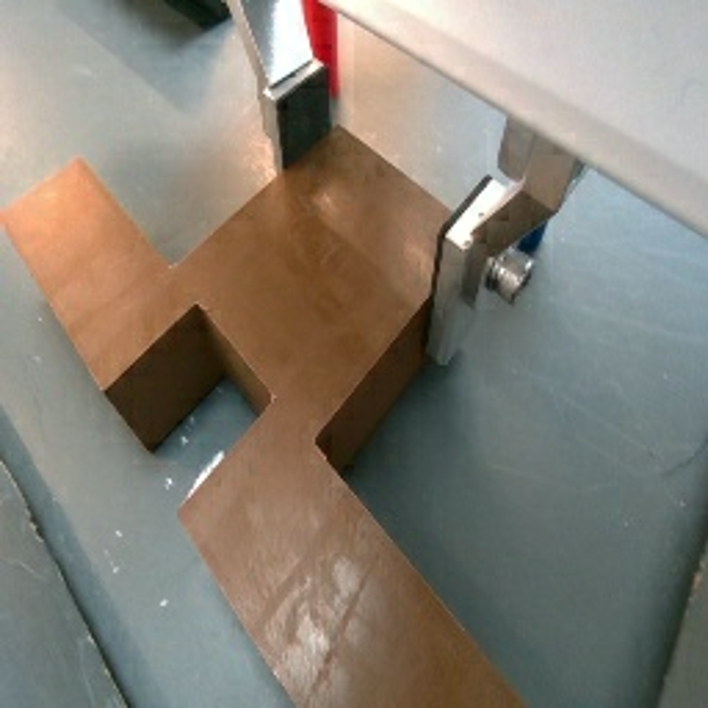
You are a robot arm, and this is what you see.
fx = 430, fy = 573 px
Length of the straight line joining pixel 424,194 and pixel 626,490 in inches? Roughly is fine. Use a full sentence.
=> A straight line from pixel 424,194 to pixel 626,490 would be 4 inches long.
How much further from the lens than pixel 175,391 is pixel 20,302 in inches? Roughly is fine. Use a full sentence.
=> Along the optical axis, pixel 20,302 lies beyond pixel 175,391 by 1 inch.
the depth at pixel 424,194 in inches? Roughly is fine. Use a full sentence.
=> The distance from the camera to pixel 424,194 is 6 inches.
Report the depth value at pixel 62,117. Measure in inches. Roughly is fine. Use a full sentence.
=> The z-distance from the camera to pixel 62,117 is 8 inches.
